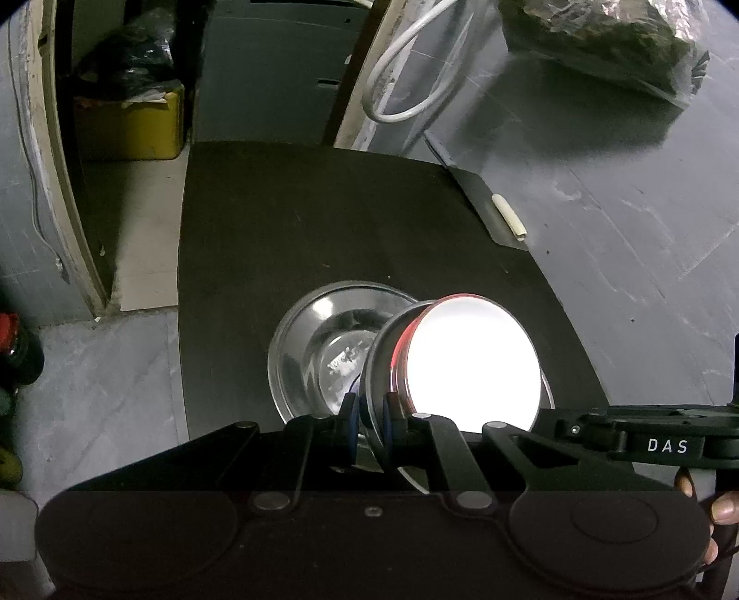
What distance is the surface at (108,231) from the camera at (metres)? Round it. Approx. 1.03 meters.
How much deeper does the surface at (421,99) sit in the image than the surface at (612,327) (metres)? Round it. Approx. 0.26 meters.
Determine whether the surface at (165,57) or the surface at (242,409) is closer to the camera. The surface at (242,409).
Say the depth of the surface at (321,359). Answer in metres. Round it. Approx. 0.28 meters.
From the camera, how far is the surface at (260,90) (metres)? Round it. Approx. 0.85 meters.
